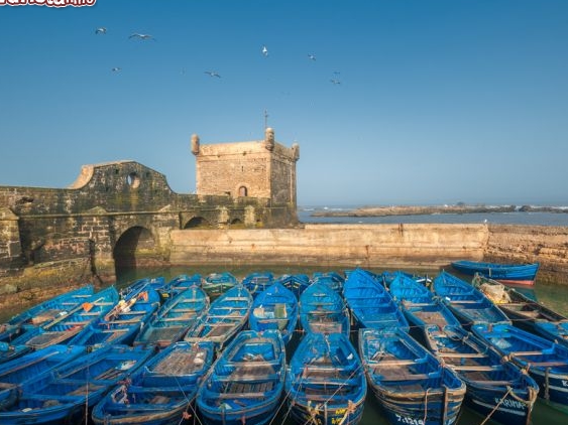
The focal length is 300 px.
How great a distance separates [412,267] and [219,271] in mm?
12662

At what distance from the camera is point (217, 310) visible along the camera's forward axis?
10.1 m

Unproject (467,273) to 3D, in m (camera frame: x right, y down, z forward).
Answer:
(10.58, 3.51, 16.18)

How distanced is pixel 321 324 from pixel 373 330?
5.65 feet

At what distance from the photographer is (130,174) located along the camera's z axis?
60.9 feet

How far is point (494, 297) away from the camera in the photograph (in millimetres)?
10889

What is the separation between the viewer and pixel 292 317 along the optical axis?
904 centimetres

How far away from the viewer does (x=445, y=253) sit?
17.9 meters

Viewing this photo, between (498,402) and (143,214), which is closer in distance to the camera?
(498,402)

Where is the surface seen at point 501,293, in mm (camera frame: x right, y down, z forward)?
(8537, 3176, 10902)

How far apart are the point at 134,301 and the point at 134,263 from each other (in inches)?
451

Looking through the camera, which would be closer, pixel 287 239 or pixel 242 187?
pixel 287 239

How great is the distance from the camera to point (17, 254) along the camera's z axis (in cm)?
1363

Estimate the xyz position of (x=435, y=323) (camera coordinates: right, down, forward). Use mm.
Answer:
(4647, 3408, 8699)

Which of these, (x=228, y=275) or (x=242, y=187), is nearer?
(x=228, y=275)

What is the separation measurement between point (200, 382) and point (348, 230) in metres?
14.8

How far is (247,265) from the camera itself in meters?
20.7

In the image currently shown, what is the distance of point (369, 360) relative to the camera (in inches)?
260

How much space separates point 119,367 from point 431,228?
17.4 meters

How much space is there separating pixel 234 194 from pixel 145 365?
25.1m

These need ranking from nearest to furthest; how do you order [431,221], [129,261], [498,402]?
1. [498,402]
2. [129,261]
3. [431,221]

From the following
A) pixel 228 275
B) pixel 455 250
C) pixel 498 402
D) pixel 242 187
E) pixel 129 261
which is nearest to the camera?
pixel 498 402

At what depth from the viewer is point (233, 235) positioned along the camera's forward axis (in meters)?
20.9
